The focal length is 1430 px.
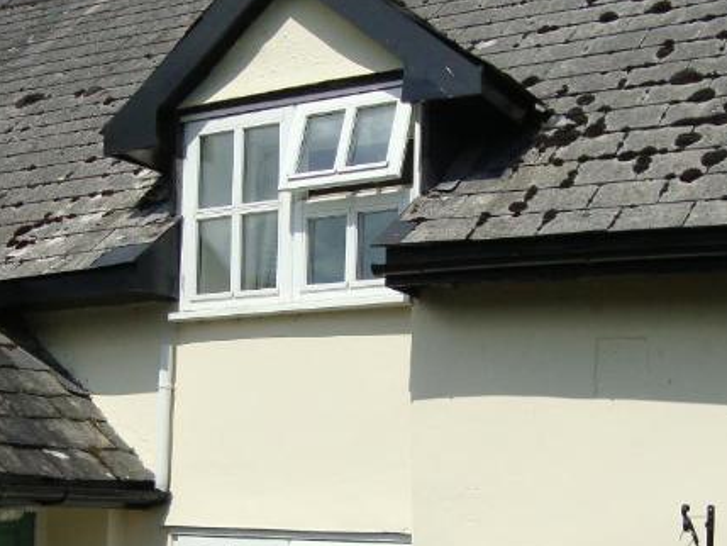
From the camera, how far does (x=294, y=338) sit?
849 centimetres

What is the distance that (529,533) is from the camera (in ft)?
24.3

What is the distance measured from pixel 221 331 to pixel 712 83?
10.4ft

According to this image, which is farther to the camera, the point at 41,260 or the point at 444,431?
the point at 41,260

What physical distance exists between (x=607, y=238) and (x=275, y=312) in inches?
89.9

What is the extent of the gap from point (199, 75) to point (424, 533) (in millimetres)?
3271

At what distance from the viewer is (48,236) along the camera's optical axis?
9.52 metres

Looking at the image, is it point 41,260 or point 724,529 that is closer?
point 724,529

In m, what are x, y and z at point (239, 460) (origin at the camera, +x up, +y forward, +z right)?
(-1.13, 8.50, -0.74)

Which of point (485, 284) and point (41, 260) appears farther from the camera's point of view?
point (41, 260)

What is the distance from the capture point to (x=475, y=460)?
25.0ft

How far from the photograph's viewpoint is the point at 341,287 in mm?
8391

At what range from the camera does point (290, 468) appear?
8337 millimetres

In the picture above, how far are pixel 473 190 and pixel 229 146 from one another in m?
1.88

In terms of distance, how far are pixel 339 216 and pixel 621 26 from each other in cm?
210

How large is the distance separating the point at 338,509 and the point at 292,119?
239 centimetres

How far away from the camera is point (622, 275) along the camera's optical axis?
7235mm

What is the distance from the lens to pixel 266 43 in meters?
8.95

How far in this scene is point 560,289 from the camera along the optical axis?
7533 mm

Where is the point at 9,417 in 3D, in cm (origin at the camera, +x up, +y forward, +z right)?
(-84, 819, -207)

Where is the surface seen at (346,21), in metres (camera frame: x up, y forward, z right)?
(1.48, 8.65, -0.11)
